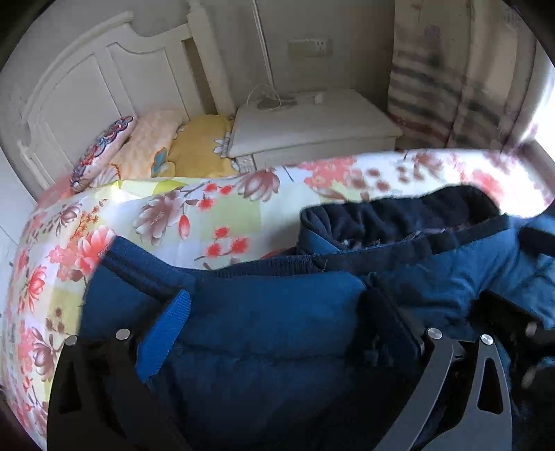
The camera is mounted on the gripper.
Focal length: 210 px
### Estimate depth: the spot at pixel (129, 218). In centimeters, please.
23.6 cm

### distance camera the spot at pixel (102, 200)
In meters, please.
0.237 m

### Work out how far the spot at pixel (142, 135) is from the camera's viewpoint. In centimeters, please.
60.5 cm

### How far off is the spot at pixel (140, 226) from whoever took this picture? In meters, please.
0.224 m

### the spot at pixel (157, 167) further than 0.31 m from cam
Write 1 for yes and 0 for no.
1

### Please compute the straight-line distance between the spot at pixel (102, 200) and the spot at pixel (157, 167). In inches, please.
15.9 in

